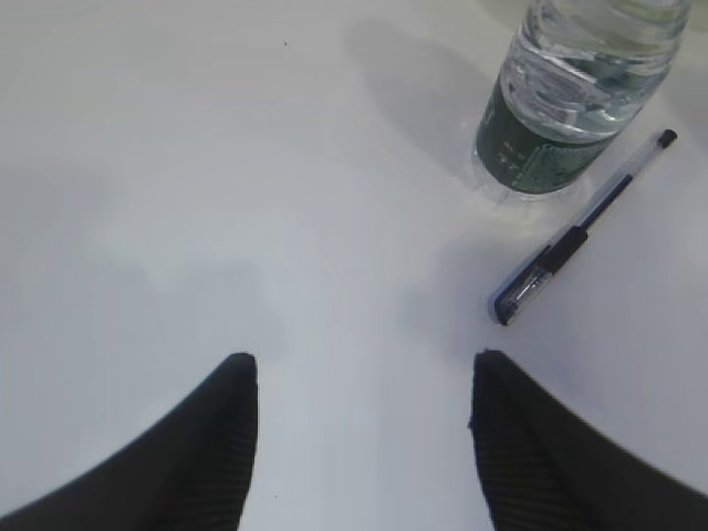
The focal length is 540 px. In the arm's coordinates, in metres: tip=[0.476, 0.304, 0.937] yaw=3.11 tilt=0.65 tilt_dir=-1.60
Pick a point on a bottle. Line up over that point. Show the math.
Bottle: at (575, 100)
Where the gripper would land: (362, 400)
Error right in the image ≈ 0.080 m
Error up in the image ≈ 0.109 m
Image right, in the arm's axes = (cos(yaw), sin(yaw)) = (cos(3.11), sin(3.11)) = (-1.000, 0.032)
Image up, in the arm's axes = (-sin(yaw), cos(yaw)) = (-0.032, -1.000)
Move = error right × image right + error up × image up = 0.080 × (-1.000, 0.032) + 0.109 × (-0.032, -1.000) = (-0.083, -0.106) m
Goal = tip + move = (0.476, 0.304) + (-0.083, -0.106) = (0.393, 0.198) m
Distance to move = √((-0.083)² + (-0.106)²) = 0.135 m
Lined up to begin with (within 0.02 m)? 0.135 ≥ 0.02, so no
